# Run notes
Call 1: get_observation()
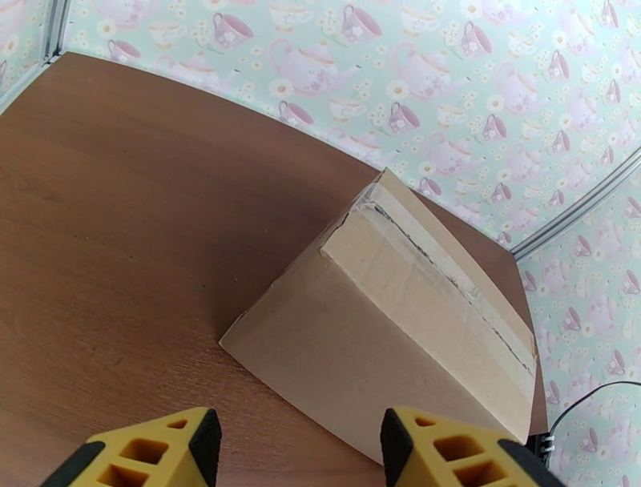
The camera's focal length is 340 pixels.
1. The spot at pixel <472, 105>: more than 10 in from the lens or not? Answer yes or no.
Yes.
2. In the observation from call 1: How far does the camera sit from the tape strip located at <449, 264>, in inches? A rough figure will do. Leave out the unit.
9
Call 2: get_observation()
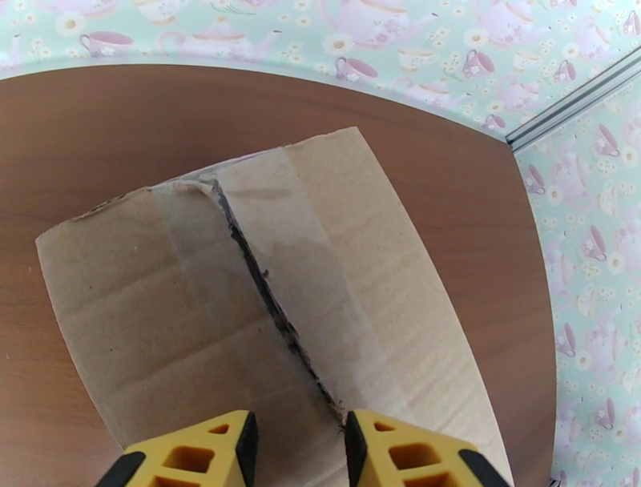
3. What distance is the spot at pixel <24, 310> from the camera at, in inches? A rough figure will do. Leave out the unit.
7
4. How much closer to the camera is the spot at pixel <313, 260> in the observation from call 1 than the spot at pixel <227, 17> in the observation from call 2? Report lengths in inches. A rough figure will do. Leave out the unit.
4
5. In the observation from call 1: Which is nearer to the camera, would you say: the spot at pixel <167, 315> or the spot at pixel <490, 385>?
spot at pixel <490, 385>
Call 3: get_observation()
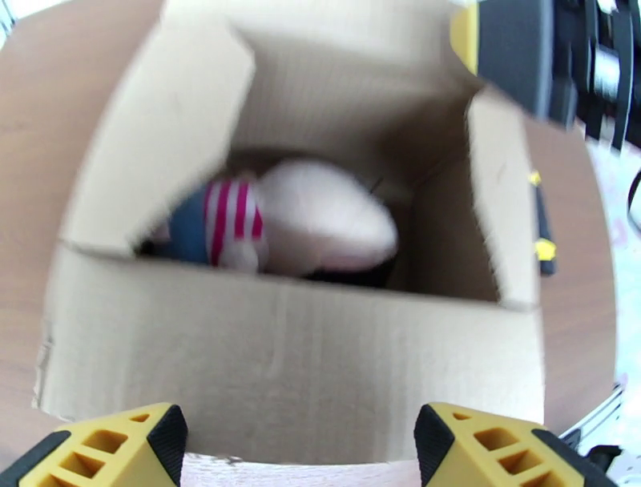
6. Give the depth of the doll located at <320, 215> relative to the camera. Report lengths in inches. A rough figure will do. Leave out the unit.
7
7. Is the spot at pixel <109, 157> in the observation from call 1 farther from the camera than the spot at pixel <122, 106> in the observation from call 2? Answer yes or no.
Yes.
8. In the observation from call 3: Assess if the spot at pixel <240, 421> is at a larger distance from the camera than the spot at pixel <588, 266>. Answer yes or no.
No.
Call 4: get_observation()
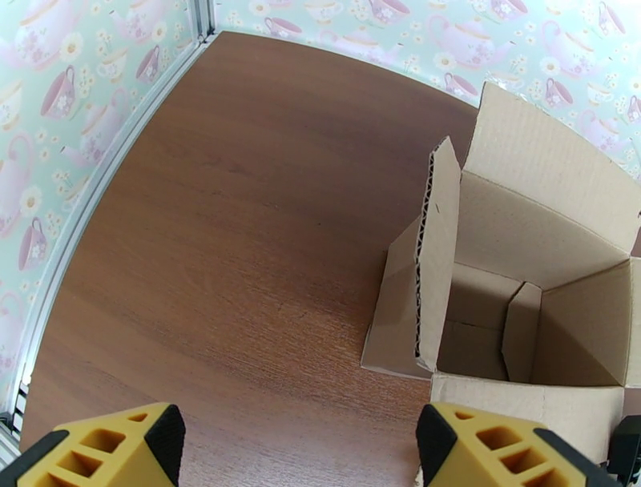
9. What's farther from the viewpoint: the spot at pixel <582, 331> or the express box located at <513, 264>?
express box located at <513, 264>
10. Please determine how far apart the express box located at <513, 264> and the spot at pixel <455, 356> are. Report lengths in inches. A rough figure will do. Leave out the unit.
5
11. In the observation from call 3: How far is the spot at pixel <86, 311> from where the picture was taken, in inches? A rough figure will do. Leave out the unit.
4
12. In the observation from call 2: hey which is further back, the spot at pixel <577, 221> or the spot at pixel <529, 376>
spot at pixel <577, 221>
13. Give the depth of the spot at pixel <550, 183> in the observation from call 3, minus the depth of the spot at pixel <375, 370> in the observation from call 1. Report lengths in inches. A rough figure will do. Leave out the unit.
8
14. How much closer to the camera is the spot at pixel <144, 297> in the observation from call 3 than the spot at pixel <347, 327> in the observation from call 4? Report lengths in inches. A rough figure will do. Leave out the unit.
8
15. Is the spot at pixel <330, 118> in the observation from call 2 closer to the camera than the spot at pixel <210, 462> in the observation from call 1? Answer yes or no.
No.
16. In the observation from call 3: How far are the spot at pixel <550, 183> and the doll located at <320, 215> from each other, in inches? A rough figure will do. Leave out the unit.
17
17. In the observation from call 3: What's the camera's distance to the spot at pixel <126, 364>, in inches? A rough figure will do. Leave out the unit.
4
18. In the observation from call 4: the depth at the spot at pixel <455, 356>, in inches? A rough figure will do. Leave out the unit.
13
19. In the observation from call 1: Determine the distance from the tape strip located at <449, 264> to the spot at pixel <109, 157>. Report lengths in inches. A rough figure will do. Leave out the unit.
14
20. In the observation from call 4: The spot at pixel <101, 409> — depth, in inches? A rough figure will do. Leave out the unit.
11
